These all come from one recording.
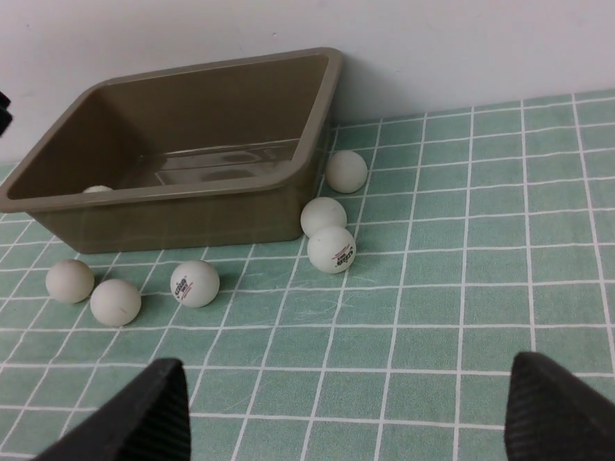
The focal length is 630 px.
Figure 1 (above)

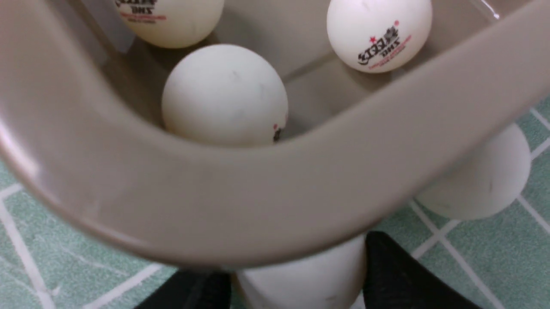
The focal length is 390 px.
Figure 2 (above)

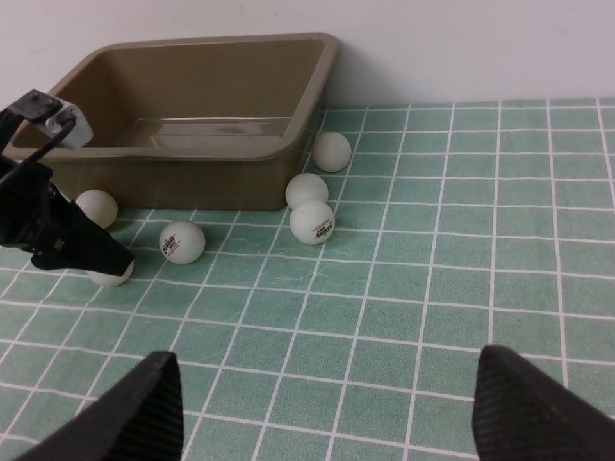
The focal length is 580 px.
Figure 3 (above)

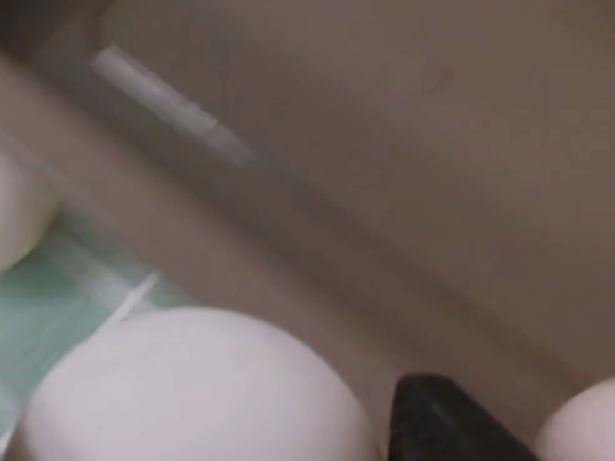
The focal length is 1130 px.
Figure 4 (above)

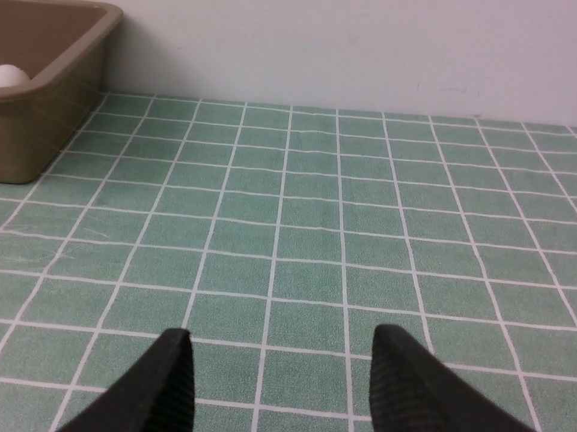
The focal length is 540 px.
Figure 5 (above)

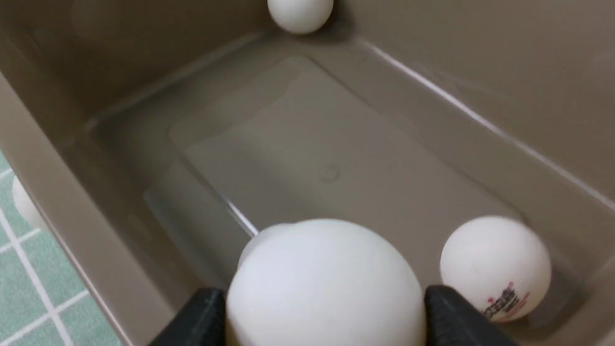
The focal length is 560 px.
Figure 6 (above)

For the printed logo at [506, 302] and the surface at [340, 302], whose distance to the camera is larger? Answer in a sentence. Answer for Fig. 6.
The printed logo at [506, 302] is the farther one.
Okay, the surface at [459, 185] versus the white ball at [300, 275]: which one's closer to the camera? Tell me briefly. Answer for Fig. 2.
The white ball at [300, 275], I think.
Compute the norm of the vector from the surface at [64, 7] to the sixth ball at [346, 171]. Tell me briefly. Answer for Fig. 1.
About 36.2 centimeters, straight-line.
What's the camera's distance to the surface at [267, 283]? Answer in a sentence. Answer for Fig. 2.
It's 9.5 centimeters away.
